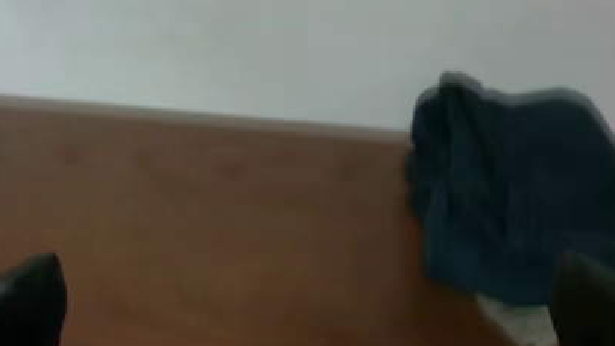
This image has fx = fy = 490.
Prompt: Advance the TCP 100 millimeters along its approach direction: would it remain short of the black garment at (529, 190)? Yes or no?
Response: Yes

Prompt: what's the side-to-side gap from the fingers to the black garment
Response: Right 208 millimeters

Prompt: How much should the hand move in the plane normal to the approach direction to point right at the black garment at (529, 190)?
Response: Right 208 millimeters, then down 185 millimeters

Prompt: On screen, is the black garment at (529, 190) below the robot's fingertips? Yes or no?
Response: No

